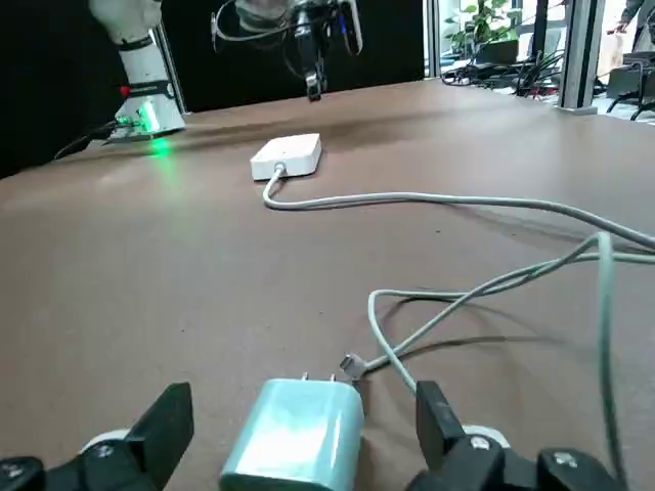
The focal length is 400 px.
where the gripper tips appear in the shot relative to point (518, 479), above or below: Above
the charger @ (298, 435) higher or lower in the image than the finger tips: Lower
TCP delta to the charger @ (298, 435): Left by 0 centimeters, down by 1 centimeter, back by 2 centimeters
